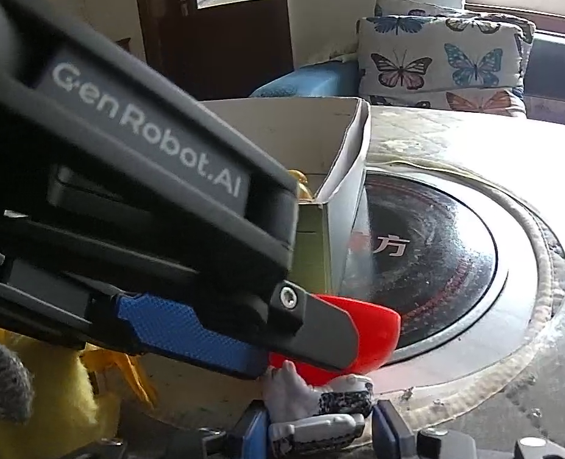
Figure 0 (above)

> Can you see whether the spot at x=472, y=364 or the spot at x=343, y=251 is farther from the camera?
spot at x=343, y=251
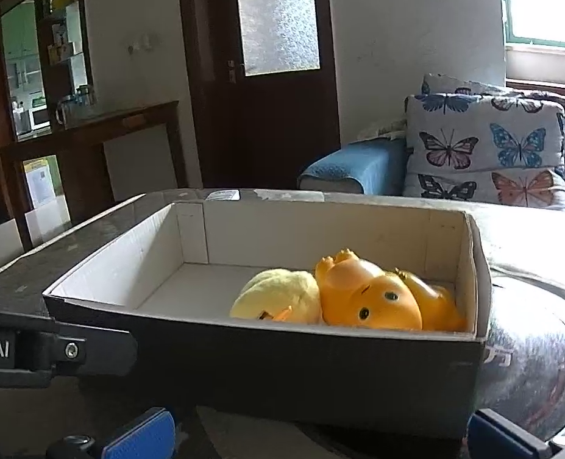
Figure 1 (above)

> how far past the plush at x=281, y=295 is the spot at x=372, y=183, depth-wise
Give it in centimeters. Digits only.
114
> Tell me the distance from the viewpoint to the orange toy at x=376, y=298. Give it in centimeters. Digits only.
24
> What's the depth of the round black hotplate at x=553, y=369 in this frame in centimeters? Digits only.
26
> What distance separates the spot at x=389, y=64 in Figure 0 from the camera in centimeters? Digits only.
153
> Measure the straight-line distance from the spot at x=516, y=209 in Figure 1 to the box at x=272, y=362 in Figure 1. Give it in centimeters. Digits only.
46
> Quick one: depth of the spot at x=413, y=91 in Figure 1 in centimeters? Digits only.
192
